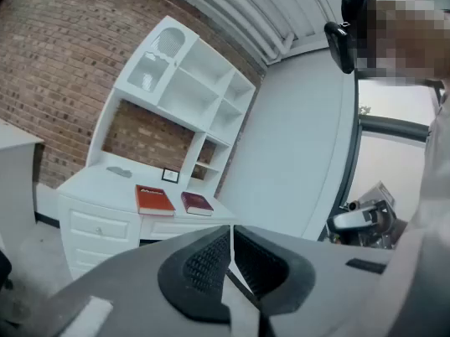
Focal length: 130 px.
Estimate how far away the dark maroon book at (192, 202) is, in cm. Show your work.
True span ≈ 17.7 cm
Endpoints: (182, 201), (211, 206)
Span in the image = √((211 - 182)² + (206 - 201)²) = 29 px
Distance from the camera = focal length × true span / span in the image = 130 × 17.7 / 29 = 79.3 cm
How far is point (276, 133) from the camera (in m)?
1.237
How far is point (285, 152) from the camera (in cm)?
111.7
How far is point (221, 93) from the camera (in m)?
0.986
